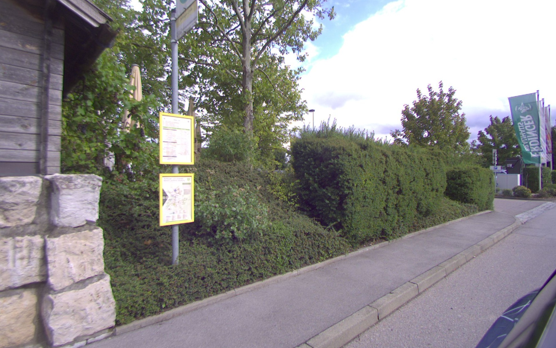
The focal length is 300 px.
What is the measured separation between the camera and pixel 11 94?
7.71ft

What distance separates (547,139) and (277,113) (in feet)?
65.7

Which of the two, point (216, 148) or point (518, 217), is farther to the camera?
point (518, 217)

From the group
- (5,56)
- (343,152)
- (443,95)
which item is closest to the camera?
(5,56)

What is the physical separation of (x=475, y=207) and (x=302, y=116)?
7092mm

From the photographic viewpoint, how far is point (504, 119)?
29552 millimetres

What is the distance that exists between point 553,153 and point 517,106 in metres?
7.00

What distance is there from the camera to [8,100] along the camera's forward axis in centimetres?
233

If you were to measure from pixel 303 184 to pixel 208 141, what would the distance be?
2.08 meters

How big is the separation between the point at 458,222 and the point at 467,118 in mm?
17198

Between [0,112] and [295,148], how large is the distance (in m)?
3.87

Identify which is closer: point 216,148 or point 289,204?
point 289,204

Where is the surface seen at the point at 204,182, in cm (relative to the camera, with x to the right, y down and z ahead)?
(-105, 12, 421)

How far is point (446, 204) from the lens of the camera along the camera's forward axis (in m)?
8.39

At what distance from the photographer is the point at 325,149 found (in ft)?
15.5

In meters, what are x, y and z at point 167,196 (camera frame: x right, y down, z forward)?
(-1.04, 0.20, 2.77)

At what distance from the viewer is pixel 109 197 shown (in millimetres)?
3531

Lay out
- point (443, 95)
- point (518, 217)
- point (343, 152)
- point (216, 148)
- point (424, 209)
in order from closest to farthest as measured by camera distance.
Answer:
1. point (343, 152)
2. point (216, 148)
3. point (424, 209)
4. point (518, 217)
5. point (443, 95)

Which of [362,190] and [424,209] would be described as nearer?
[362,190]

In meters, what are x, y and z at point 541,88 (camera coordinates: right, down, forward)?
(17.09, -5.34, 19.49)

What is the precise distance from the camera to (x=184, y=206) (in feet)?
12.0

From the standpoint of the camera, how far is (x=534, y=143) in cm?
1967

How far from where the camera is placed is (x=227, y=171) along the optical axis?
4744 mm
